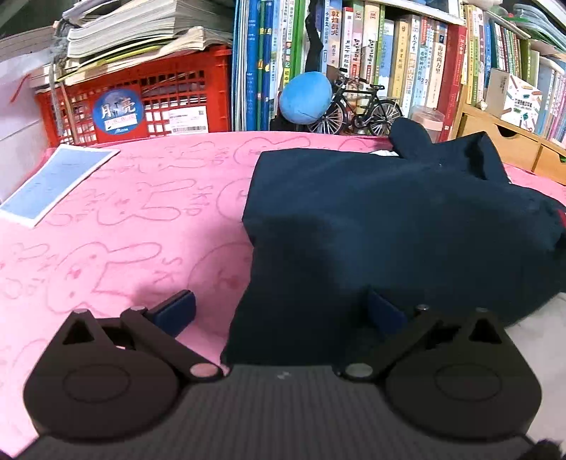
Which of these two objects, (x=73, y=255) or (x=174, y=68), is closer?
(x=73, y=255)

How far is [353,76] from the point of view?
33.7cm

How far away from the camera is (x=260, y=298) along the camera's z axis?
141mm

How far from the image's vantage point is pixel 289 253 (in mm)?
163

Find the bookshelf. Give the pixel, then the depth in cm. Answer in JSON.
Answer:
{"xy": [407, 53], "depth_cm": 31.2}

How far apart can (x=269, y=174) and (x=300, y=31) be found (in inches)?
8.84

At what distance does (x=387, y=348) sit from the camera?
0.07 metres

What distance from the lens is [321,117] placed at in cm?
32.6

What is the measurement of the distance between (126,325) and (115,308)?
90mm

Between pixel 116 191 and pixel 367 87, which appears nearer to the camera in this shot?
pixel 116 191

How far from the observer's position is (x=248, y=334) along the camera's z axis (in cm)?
12.7

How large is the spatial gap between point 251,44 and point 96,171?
267 millimetres

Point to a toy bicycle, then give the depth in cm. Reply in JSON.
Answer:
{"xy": [357, 106], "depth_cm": 36.2}

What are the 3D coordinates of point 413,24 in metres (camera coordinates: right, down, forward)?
(0.199, -0.314, 0.276)

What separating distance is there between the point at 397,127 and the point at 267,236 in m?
0.23

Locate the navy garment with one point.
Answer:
(389,226)

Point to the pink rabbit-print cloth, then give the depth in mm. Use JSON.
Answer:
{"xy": [124, 219], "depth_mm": 211}

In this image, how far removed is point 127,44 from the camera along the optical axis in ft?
0.72

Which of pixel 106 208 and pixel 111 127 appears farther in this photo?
pixel 111 127

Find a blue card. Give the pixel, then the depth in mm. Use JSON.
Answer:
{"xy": [57, 182], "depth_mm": 265}

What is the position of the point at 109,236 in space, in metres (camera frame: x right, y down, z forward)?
(-0.150, 0.006, 0.194)

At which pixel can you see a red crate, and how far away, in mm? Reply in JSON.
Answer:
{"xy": [142, 103], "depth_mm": 310}

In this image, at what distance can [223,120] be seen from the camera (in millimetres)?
333
